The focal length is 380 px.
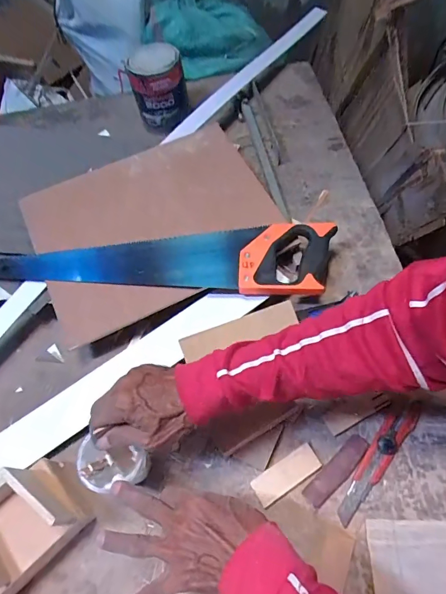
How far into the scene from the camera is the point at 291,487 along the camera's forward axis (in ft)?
1.52

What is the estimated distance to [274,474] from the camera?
46.9cm

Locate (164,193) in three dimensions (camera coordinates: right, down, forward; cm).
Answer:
(-9.7, -17.0, 63.0)

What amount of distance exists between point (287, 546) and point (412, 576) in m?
0.21

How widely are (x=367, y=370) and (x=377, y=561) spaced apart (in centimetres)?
24.4

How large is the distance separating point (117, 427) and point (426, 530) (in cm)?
36.0

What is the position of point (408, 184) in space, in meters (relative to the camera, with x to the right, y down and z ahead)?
(0.349, -0.211, 0.718)

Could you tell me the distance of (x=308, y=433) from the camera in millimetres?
492

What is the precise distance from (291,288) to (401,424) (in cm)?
22.3

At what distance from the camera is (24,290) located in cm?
58.2

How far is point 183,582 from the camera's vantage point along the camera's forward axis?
322 millimetres

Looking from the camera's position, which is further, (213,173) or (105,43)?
(105,43)

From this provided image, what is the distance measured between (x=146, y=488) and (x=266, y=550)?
223mm

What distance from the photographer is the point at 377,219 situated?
2.087ft

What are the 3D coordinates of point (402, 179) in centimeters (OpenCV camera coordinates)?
(34.4, -22.6, 73.3)

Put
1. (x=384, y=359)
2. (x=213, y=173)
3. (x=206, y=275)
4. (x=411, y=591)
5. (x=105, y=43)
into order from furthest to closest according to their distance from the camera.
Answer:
(x=105, y=43) → (x=213, y=173) → (x=206, y=275) → (x=411, y=591) → (x=384, y=359)

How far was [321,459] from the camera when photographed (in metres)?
0.48

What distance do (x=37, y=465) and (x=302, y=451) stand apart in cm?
32.5

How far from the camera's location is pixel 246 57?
36.43 inches

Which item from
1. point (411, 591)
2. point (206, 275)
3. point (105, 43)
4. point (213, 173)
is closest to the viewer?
point (411, 591)

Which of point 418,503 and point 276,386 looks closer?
point 276,386

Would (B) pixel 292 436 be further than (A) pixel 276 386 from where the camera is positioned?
Yes

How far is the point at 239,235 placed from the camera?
23.05 inches
